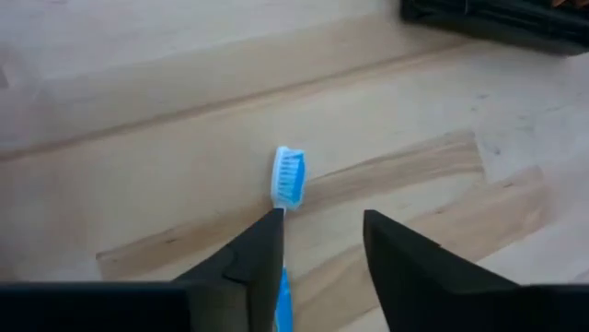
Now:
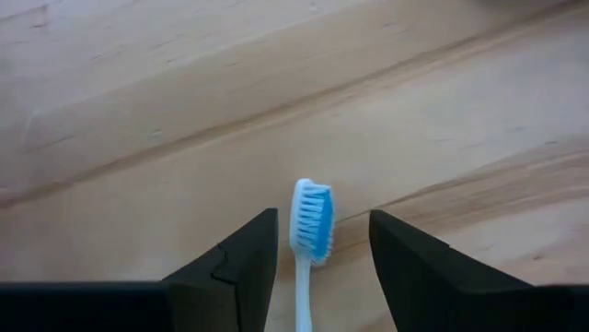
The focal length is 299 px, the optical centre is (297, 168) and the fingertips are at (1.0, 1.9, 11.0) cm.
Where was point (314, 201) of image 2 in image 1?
[291, 162]
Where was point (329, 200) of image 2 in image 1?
[303, 161]
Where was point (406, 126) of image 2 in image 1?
[353, 115]
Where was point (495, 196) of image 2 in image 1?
[413, 169]
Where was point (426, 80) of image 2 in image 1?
[368, 83]
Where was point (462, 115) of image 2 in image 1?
[391, 111]
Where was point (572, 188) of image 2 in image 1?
[461, 165]
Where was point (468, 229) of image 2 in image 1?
[395, 191]
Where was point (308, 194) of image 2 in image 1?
[287, 156]
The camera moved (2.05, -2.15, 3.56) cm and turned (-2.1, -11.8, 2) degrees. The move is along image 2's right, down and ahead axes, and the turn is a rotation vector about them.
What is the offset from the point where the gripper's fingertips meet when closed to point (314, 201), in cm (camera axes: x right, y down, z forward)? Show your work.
In image 1: (291, 162)
Lens distortion: small
Corrected for the turn = (291, 162) rotated by (2.1, 11.8, -2) degrees = (353, 150)
Disparity in y = 150 − 201 = -51 px
Pixels from centre = 150 − 168 = -18 px
Depth = (focal length × move down − pixels from centre × move ahead) ÷ disparity = (299 × (-2.15) − (-18) × 3.56) ÷ (-51) = (-642.85 − (-64.08)) ÷ (-51) = -578.77 ÷ (-51) = 11.3 cm
Right of the camera = (x − centre x) × depth ÷ focal length = (314 − 297) × 11.3 ÷ 299 = 0.6 cm
Down from the camera = (y − centre y) × depth ÷ focal length = (201 − 168) × 11.3 ÷ 299 = 1.2 cm
Offset = (right, down, depth) − fingertips = (0.6, 1.2, 11.3) − (1.0, 1.9, 11.0) = (-0.4, -0.7, 0.3) cm
Between the fingers? maybe
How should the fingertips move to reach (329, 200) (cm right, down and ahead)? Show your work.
In image 1: (303, 161)
Lens distortion: small
Corrected for the turn = (303, 161) rotated by (2.1, 11.8, -2) degrees = (365, 148)
Disparity in y = 148 − 200 = -52 px
Pixels from centre = 148 − 168 = -20 px
Depth = (focal length × move down − pixels from centre × move ahead) ÷ disparity = (299 × (-2.15) − (-20) × 3.56) ÷ (-52) = (-642.85 − (-71.2)) ÷ (-52) = -571.65 ÷ (-52) = 11.0 cm
Right of the camera = (x − centre x) × depth ÷ focal length = (329 − 297) × 11.0 ÷ 299 = 1.2 cm
Down from the camera = (y − centre y) × depth ÷ focal length = (200 − 168) × 11.0 ÷ 299 = 1.2 cm
Offset = (right, down, depth) − fingertips = (1.2, 1.2, 11.0) − (1.0, 1.9, 11.0) = (0.2, -0.7, 0.0) cm
Between the fingers? yes
